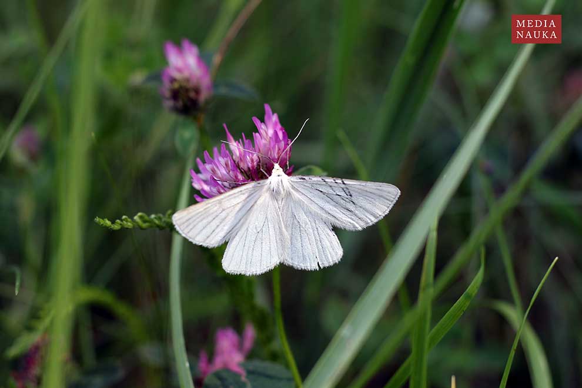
**Question:** How long is the white moth physically?
a) 0.02 meters
b) 0.04 meters
**Answer:** b) 0.04 meters

**Question:** Could you check which is nearer to the camera, the thin green grass blade @ (408, 241) or the white moth?
a) the thin green grass blade
b) the white moth
**Answer:** a) the thin green grass blade

**Question:** How far from the thin green grass blade @ (408, 241) is the purple clover flower @ (243, 159)?
a) 0.03 meters
b) 0.04 meters
c) 0.10 meters
d) 0.07 meters
**Answer:** b) 0.04 meters

